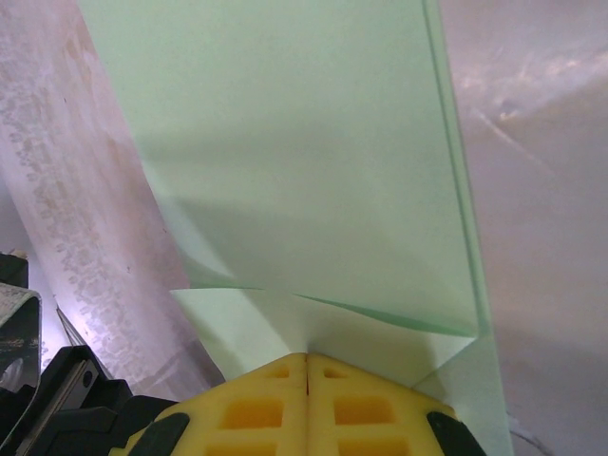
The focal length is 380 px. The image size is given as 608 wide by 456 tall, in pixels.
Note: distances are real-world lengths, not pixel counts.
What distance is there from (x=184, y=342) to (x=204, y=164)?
102 millimetres

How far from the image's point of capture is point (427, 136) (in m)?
0.05

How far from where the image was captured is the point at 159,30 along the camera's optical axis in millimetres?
84

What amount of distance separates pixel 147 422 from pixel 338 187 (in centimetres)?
10.6

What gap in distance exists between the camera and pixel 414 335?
64 mm

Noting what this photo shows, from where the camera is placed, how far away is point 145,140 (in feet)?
0.36

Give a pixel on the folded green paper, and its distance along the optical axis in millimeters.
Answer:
(304, 171), 68 millimeters

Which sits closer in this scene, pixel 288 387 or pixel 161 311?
pixel 288 387

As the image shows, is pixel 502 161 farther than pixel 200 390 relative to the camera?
No

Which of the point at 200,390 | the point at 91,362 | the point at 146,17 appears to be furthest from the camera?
the point at 200,390

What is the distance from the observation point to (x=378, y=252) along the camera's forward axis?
0.06 m

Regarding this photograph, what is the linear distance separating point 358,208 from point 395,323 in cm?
2.2

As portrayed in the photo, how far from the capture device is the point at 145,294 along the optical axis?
182 mm

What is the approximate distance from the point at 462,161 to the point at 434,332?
2.8cm

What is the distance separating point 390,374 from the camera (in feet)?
0.24

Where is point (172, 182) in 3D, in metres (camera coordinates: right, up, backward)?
(-0.038, 0.014, -0.107)

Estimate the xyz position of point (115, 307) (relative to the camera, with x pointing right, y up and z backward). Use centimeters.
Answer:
(-12.9, -5.2, -25.4)

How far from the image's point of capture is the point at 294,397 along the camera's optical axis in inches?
2.70
